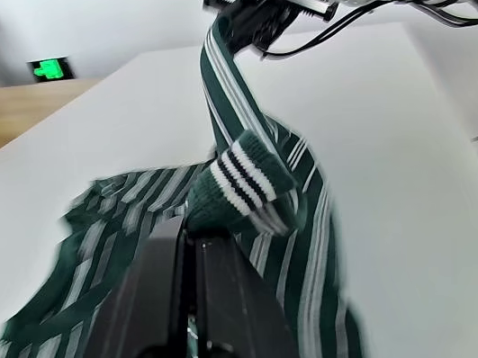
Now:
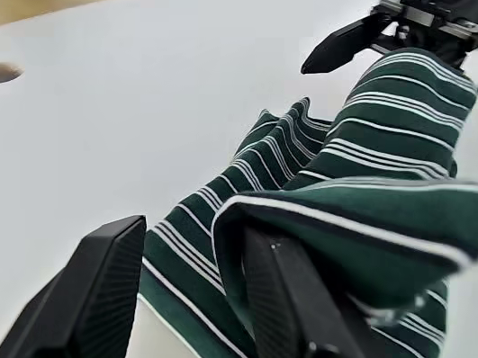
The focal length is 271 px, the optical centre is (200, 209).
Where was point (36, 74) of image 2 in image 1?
out of view
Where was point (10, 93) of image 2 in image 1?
out of view
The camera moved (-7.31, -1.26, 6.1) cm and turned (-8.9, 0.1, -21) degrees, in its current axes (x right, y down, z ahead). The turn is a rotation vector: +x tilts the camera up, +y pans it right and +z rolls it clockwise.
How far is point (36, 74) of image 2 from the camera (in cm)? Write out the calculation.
Same point in image 1: out of view, so can't triangulate
Depth by eye ≈ 29.2 cm
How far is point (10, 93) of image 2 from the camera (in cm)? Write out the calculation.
Same point in image 1: out of view, so can't triangulate
Depth by eye ≈ 26.5 cm
